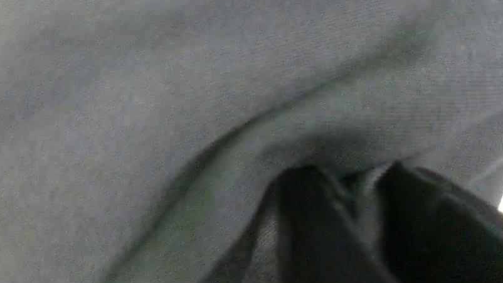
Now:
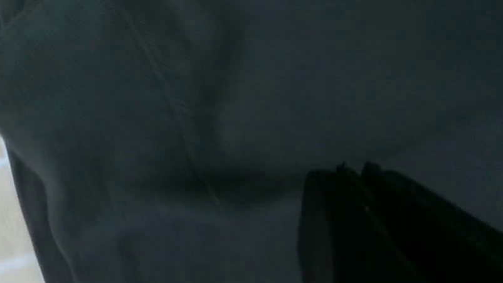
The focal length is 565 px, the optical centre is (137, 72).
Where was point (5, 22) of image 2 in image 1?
out of view
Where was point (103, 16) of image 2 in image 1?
out of view
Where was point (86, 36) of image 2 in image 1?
out of view
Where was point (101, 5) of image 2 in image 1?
out of view
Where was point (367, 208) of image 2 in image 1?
on the gripper
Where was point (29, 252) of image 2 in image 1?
out of view
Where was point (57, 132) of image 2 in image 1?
out of view
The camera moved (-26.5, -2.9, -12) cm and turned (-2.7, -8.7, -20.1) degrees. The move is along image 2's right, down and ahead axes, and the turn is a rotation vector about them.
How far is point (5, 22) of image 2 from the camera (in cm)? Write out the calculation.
Same point in image 1: out of view, so can't triangulate
Estimated depth: about 18.5 cm
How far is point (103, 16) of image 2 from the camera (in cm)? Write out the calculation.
Same point in image 1: out of view, so can't triangulate
Estimated depth: about 18.7 cm
